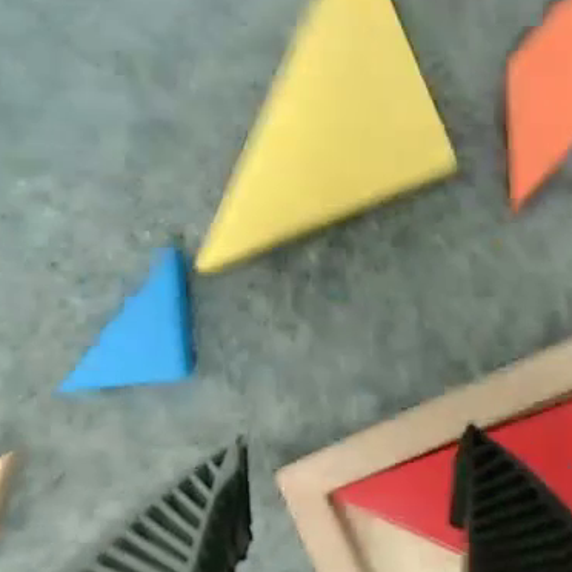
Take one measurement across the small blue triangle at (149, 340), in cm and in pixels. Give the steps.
Real span ≈ 1.9 cm
Endpoints: (115, 315), (191, 370)
Span in the image = √((191 − 115)² + (370 − 315)²) = 94 px
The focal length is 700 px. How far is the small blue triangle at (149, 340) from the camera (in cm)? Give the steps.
Depth = focal length × real span / span in the image = 700 × 1.9 / 94 = 14.1 cm
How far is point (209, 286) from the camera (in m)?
0.140
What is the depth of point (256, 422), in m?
0.145
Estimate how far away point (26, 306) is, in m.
0.142
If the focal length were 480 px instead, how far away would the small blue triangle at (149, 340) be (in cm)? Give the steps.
Depth = focal length × real span / span in the image = 480 × 1.9 / 94 = 9.7 cm
